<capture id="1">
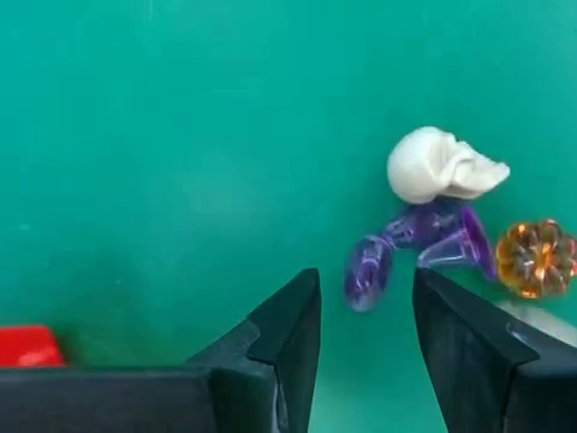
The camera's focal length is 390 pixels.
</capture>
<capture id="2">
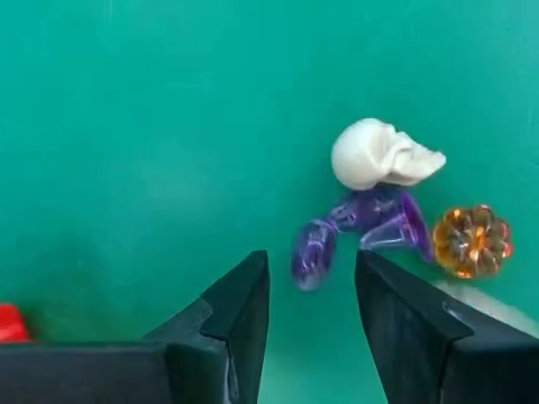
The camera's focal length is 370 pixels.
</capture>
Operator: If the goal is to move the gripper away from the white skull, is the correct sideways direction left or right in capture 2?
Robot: left
